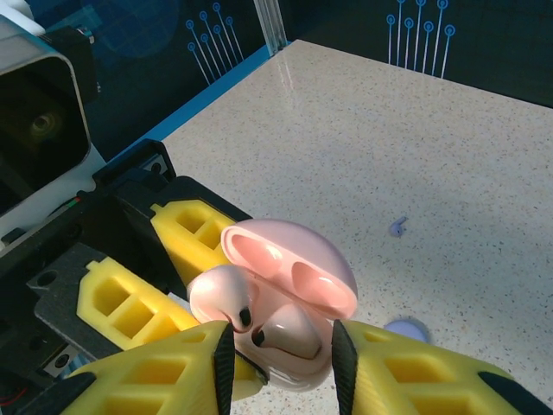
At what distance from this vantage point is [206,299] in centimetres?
9.9

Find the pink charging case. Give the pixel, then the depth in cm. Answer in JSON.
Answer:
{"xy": [289, 277], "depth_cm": 10.2}

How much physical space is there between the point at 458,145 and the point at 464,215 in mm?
129

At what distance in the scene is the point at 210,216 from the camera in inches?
5.09

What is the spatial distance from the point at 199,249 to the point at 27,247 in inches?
2.26

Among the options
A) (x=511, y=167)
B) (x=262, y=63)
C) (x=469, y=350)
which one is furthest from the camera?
(x=262, y=63)

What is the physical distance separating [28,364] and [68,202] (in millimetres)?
63

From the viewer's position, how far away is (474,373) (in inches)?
2.38

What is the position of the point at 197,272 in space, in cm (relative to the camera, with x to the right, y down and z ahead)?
(-3.0, 2.3, 12.5)

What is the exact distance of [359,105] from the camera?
61.5cm

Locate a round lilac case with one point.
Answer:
[407, 328]

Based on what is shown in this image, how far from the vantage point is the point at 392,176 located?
1.648ft

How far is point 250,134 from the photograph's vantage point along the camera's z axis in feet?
2.11

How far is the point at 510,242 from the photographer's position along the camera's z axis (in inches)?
15.80

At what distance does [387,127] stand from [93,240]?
1.725ft

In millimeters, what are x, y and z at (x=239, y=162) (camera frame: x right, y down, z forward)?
(-68, -85, 603)

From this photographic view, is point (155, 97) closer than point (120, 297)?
No

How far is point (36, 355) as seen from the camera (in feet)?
0.42

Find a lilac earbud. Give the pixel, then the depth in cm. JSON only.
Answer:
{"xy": [397, 226], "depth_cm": 44.7}

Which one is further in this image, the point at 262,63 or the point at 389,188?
the point at 262,63
